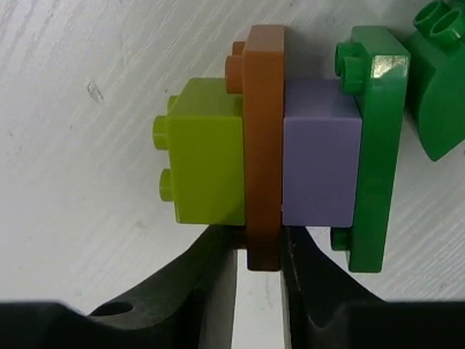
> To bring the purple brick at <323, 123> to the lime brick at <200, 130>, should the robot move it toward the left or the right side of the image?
left
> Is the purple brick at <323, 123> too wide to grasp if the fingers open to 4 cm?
No
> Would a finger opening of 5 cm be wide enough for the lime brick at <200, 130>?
Yes
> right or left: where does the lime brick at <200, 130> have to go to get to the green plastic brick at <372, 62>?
right
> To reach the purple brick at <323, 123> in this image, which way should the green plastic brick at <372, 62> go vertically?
down
